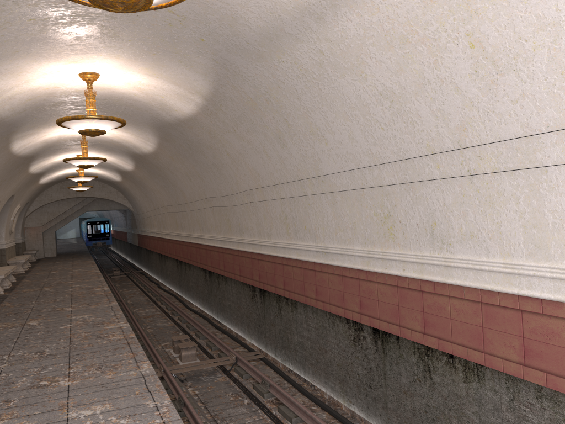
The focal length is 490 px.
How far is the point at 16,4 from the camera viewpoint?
4743 millimetres

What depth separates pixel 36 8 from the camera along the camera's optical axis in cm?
494

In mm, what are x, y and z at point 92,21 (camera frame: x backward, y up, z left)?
(-5537, 2151, 2145)

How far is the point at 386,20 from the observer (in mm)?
3898

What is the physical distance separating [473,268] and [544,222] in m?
0.83

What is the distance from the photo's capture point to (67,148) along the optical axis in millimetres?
14514

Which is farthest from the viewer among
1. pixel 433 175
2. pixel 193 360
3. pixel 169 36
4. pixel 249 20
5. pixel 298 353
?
pixel 193 360

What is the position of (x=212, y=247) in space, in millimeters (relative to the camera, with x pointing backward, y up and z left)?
(-12496, -895, 1797)

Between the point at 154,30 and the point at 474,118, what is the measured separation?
12.6 ft

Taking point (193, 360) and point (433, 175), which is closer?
point (433, 175)

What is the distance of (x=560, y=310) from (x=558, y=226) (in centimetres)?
62

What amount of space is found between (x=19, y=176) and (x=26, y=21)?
11401 millimetres

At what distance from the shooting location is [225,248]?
1135 cm

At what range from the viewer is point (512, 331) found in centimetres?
396

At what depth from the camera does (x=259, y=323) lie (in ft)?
32.2

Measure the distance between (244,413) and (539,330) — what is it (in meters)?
4.64

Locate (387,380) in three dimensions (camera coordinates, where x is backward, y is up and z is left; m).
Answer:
(-5.81, -2.00, -1.24)

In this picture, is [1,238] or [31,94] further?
[1,238]

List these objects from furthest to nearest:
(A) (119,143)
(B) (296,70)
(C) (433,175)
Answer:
(A) (119,143)
(B) (296,70)
(C) (433,175)

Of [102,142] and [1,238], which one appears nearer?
[102,142]

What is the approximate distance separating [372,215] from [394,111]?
1.44 metres

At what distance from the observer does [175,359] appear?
995cm

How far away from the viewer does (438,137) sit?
4.29m
